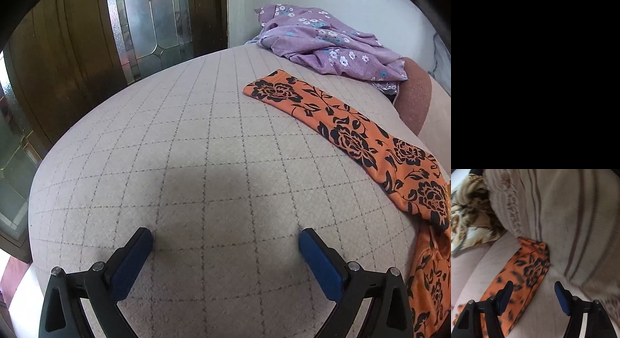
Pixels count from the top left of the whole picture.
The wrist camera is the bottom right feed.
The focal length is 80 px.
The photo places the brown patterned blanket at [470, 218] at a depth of two hundred sixty-seven millimetres.
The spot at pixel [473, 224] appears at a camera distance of two hundred ninety-three millimetres.
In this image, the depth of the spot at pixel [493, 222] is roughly three hundred fifty-nine millimetres.
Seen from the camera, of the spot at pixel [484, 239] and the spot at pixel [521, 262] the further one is the spot at pixel [484, 239].
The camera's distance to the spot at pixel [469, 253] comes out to three hundred thirty-three millimetres.
